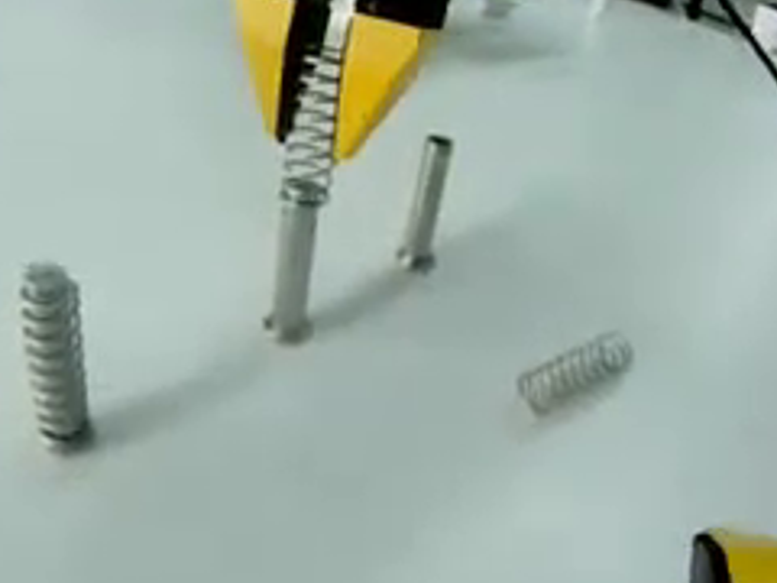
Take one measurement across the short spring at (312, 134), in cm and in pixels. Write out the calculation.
Actual span: about 4.9 cm
Edge pixels: (305, 201), (322, 46)
Apparent span = sqrt((322 - 305)^2 + (201 - 46)^2) = 156 px
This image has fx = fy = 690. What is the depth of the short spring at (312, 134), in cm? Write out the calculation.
Depth = focal length * actual span / apparent span = 690 * 4.9 / 156 = 21.7 cm
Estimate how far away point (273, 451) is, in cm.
20.1
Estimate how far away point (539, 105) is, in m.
0.556
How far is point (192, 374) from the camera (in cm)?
22.8
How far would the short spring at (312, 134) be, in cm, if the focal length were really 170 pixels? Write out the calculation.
Depth = focal length * actual span / apparent span = 170 * 4.9 / 156 = 5.3 cm
